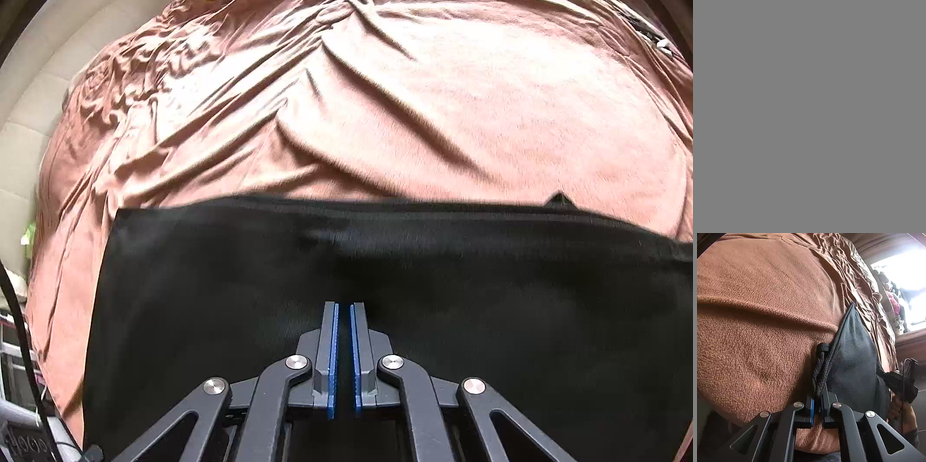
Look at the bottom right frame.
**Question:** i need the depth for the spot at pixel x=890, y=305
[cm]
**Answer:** 120.6

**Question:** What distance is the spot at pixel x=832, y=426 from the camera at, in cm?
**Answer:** 6.0

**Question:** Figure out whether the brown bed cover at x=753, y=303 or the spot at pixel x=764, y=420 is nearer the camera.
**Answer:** spot at pixel x=764, y=420

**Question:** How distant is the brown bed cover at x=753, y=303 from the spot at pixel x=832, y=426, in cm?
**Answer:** 11.3

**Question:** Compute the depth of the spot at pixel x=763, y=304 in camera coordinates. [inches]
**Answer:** 3.7

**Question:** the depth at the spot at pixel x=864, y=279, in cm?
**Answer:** 67.4

